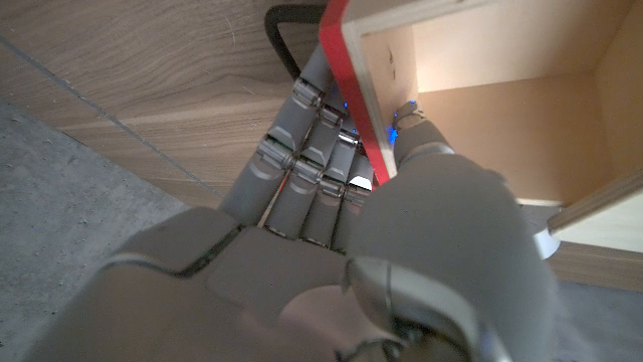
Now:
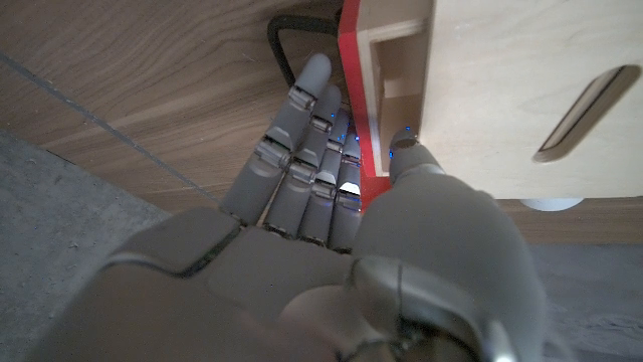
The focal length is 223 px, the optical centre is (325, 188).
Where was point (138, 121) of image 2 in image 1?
[146, 122]
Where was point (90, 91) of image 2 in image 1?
[104, 93]
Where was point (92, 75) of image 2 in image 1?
[106, 82]
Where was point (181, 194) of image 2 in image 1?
[184, 184]
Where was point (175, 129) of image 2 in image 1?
[180, 133]
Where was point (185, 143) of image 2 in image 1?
[189, 145]
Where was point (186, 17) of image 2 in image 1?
[192, 52]
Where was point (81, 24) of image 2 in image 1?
[98, 43]
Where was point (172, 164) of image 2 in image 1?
[176, 159]
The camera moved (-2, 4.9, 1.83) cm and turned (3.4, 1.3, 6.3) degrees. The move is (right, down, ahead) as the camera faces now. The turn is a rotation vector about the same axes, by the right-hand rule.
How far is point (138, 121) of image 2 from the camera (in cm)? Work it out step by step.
Same point in image 1: (146, 122)
Lens distortion: small
With the camera's turn undone = (146, 122) rotated by (-3.4, -1.3, -6.3) degrees = (134, 155)
Parallax in y = 155 − 121 = 34 px
Pixels from centre = 155 − 188 = -33 px
Depth = (focal length × move down − pixels from centre × move ahead) ÷ parallax = (223 × 4.9 − (-33) × 1.83) ÷ 34 = (1092.7 − (-60.39)) ÷ 34 = 1153.09 ÷ 34 = 33.9 cm
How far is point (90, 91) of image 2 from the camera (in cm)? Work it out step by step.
Same point in image 1: (104, 93)
Lens distortion: small, but non-square pixels can throw off triangulation
Estimated depth ≈ 29.1 cm
